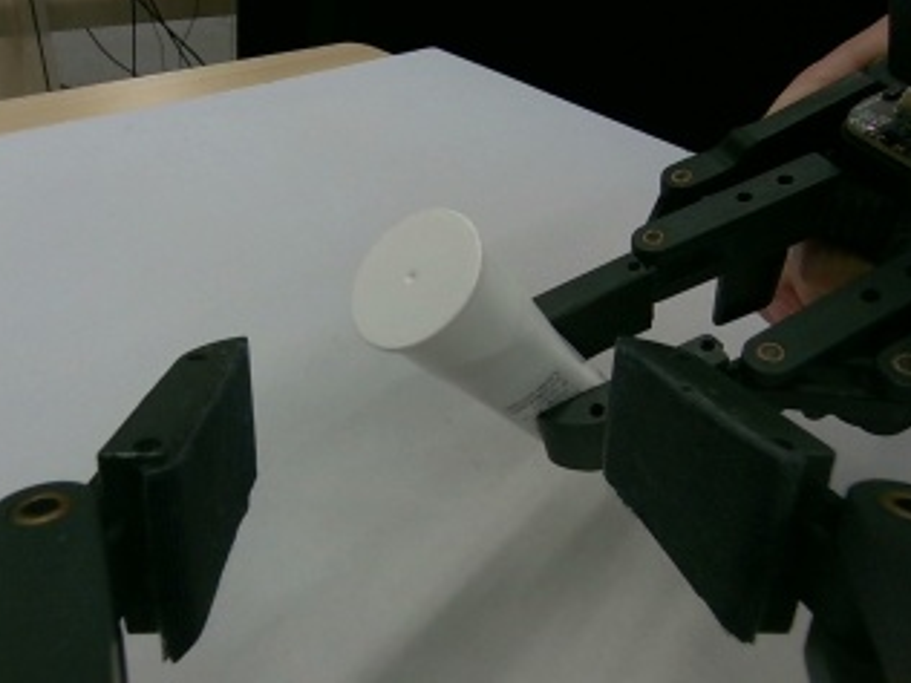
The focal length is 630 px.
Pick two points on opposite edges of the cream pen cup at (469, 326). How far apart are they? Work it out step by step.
Actual span ≈ 2.2 cm
Endpoints: (422, 367), (517, 287)
Apparent span = √((517 - 422)² + (367 - 287)²) = 124 px
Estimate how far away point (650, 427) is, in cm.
8.5
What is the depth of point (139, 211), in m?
0.309
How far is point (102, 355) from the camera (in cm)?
23.5
